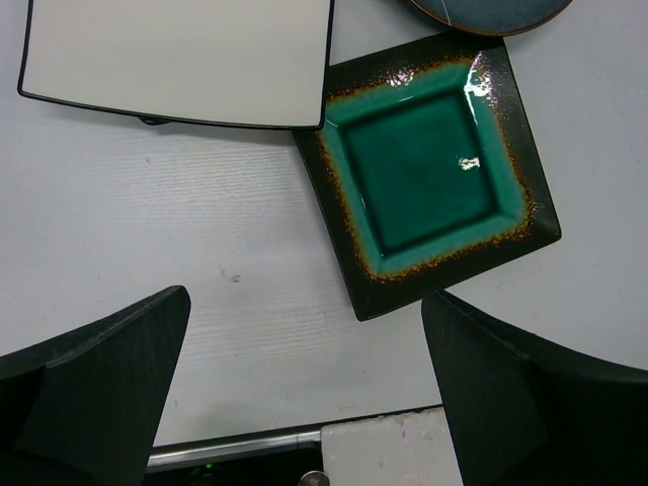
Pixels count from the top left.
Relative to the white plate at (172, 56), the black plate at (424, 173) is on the right in the image.
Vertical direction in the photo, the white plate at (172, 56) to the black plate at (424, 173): down.
